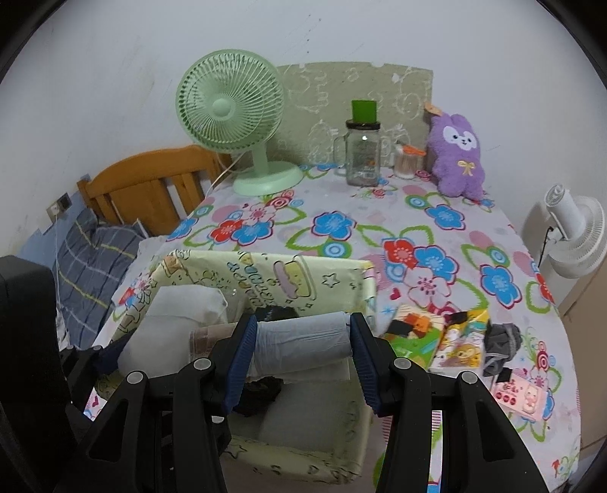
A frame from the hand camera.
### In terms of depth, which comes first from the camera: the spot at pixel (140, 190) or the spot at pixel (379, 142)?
Between the spot at pixel (140, 190) and the spot at pixel (379, 142), the one closer to the camera is the spot at pixel (379, 142).

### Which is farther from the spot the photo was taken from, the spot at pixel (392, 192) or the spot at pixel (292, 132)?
Between the spot at pixel (392, 192) and the spot at pixel (292, 132), the greater distance from the camera belongs to the spot at pixel (292, 132).

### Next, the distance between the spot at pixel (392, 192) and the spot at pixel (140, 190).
The real-world distance between the spot at pixel (392, 192) and the spot at pixel (140, 190) is approximately 34.5 inches.

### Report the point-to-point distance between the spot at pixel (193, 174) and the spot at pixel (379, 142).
The vector from the spot at pixel (193, 174) to the spot at pixel (379, 142) has a length of 22.3 inches.

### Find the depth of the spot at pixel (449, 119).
The camera's distance to the spot at pixel (449, 119) comes out to 15.7 inches.

